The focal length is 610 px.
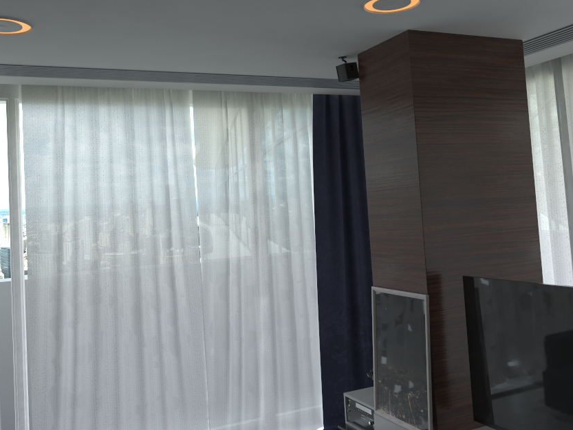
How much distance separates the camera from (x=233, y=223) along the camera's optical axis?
4.44 meters

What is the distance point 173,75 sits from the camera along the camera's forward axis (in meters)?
3.74

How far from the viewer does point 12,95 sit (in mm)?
3926

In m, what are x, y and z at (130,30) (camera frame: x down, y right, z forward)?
(-0.87, -0.73, 2.81)

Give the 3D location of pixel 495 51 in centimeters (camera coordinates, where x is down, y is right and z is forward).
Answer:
(-90, 116, 329)

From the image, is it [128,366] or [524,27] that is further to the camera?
[128,366]

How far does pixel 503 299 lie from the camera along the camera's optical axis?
2.80 metres

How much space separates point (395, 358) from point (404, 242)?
2.07 ft

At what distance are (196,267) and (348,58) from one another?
179 centimetres

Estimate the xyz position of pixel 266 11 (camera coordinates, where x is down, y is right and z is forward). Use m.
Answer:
(-0.90, -0.09, 2.64)

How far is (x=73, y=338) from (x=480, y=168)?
2697 mm

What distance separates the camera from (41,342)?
390 centimetres

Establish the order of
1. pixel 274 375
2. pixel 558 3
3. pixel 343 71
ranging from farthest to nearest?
pixel 274 375, pixel 343 71, pixel 558 3

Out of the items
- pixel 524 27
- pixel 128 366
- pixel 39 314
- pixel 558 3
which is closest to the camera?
pixel 558 3

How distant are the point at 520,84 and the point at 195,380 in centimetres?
285

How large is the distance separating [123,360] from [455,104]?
2664mm

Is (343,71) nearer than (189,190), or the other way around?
(343,71)

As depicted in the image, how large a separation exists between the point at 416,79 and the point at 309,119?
1.72 m

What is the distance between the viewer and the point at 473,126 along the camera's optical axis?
3.21 meters

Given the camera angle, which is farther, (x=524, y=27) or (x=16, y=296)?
(x=16, y=296)

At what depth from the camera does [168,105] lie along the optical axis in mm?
4227

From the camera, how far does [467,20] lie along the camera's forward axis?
2945 mm

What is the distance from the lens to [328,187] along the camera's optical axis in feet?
15.6
